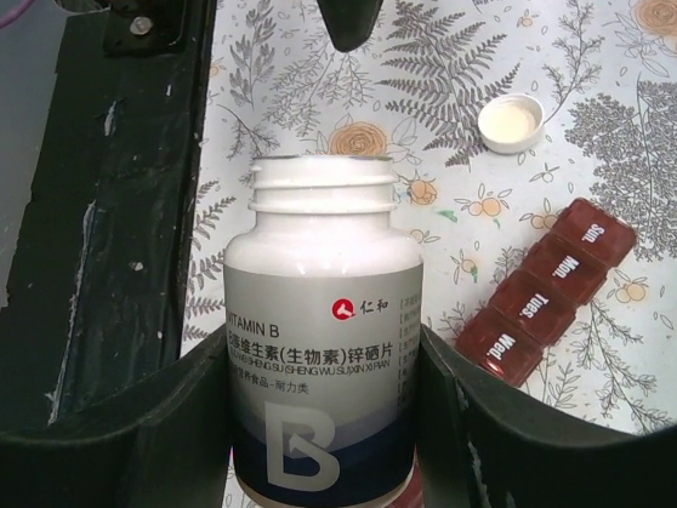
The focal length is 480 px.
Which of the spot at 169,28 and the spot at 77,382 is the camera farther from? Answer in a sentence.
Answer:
In terms of distance to the camera, between the spot at 169,28 and the spot at 77,382 the larger belongs to the spot at 169,28.
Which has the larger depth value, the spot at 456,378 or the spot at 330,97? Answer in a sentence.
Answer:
Out of the spot at 456,378 and the spot at 330,97, the one further from the camera is the spot at 330,97.
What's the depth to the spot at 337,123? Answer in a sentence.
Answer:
The estimated depth of the spot at 337,123 from the camera is 341 millimeters.
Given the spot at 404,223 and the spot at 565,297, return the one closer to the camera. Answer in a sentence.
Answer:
Of the two, the spot at 404,223 and the spot at 565,297, the one nearest the camera is the spot at 565,297.
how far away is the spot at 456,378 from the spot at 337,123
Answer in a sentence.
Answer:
The distance separating the spot at 337,123 and the spot at 456,378 is roughly 271 millimeters.
